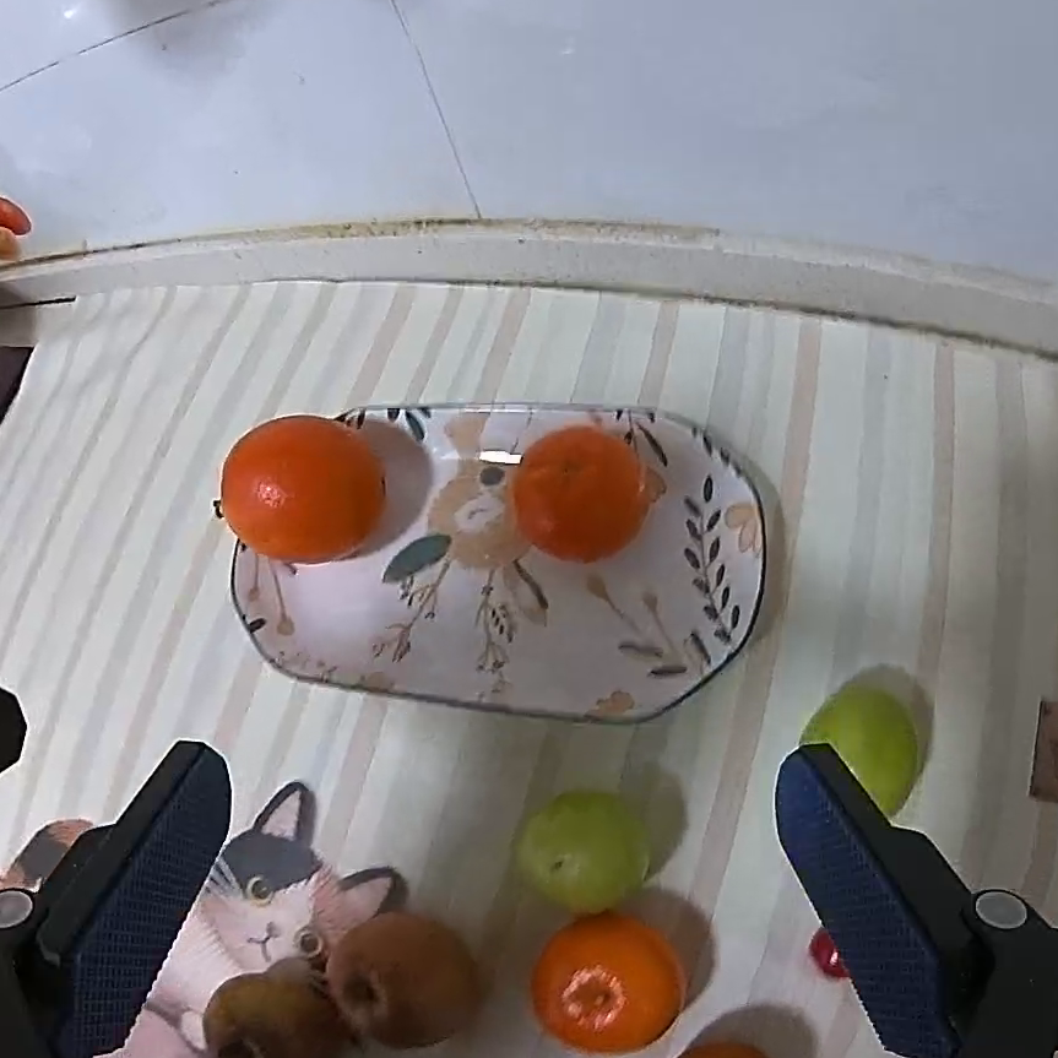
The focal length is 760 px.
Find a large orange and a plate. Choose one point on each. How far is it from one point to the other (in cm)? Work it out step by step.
Large orange: at (304, 478), depth ≈ 35.4 cm
Plate: at (446, 611), depth ≈ 38.0 cm
Gap in the image plane ≈ 9.3 cm
Depth gap = 38.0 − 35.4 = 2.6 cm
Total distance = √(gap in the image plane² + depth gap²) = √(9.3² + 2.6²) = 9.7 cm
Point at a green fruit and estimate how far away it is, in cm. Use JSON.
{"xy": [582, 848], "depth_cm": 27.1}
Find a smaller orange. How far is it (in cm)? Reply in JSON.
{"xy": [611, 987], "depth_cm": 25.3}
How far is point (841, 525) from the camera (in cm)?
35.2
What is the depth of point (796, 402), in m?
0.385
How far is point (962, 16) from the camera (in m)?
0.211
